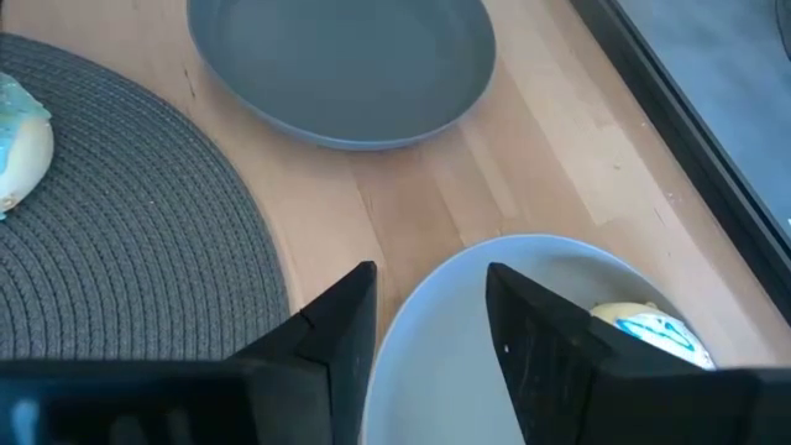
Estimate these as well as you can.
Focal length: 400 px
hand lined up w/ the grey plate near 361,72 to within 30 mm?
no
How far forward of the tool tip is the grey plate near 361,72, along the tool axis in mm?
179 mm
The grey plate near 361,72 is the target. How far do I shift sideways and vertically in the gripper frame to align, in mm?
left by 34 mm and up by 56 mm
